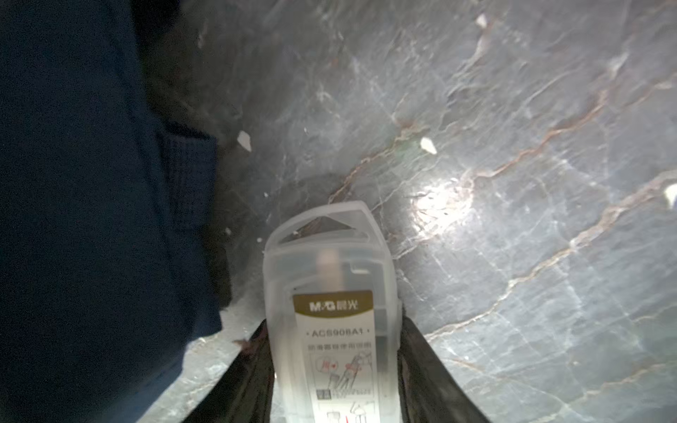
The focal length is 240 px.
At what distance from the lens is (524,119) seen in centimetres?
7.2

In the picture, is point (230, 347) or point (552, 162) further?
point (230, 347)

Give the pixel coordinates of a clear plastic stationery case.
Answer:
(330, 293)

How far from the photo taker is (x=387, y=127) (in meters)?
0.075

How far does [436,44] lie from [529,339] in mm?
108

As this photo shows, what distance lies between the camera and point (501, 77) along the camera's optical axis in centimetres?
6.9

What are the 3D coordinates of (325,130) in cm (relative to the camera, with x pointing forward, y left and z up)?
(7.7, 0.4, 2.2)

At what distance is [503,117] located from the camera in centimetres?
7.2

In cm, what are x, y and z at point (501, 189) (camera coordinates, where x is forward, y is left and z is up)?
(7.8, -5.4, 0.4)

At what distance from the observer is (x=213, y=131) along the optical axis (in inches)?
3.12

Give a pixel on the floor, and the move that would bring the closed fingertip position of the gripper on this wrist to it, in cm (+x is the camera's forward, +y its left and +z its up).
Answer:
[513,109], offset (-2.2, -5.4, 7.7)

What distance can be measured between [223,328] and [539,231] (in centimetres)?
12.8

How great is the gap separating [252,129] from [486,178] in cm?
7.9

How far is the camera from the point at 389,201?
8.2 centimetres

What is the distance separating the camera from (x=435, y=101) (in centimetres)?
7.2

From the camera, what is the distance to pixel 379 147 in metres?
0.077

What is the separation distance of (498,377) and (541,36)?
118mm

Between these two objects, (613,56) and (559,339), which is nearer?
(613,56)
